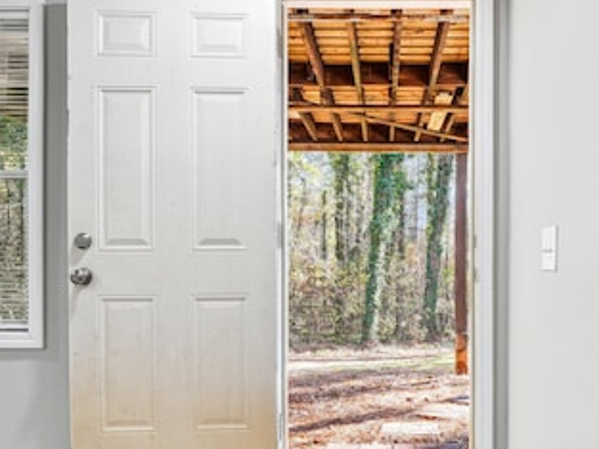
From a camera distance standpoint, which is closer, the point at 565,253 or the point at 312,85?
the point at 565,253

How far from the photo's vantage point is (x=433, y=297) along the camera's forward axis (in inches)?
306

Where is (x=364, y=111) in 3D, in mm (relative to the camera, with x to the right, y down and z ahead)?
(541, -903, 5539)

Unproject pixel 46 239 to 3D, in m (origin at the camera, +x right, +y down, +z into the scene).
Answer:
(-1.02, 0.07, 2.90)

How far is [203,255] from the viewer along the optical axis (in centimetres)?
270

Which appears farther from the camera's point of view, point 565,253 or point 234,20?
point 234,20

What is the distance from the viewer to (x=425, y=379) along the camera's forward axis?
6.54 m

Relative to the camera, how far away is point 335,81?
4.94 meters

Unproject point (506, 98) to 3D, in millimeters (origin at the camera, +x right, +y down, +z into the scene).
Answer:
(834, -505, 2685)

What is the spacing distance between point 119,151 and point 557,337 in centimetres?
180

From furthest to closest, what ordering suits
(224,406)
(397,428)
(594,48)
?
(397,428), (224,406), (594,48)

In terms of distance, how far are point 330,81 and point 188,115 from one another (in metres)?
2.36

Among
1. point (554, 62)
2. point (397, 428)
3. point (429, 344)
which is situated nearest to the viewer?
point (554, 62)

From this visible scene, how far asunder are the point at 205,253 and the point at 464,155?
16.5 ft

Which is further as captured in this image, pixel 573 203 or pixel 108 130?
pixel 108 130

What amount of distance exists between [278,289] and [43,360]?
40.1 inches

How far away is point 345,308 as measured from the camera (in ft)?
25.3

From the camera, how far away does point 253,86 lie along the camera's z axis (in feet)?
8.94

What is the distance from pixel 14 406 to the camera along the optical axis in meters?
2.86

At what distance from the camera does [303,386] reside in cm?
639

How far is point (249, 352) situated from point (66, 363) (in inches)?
30.9

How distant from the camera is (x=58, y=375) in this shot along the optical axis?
9.37ft

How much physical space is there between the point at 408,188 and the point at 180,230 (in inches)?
217
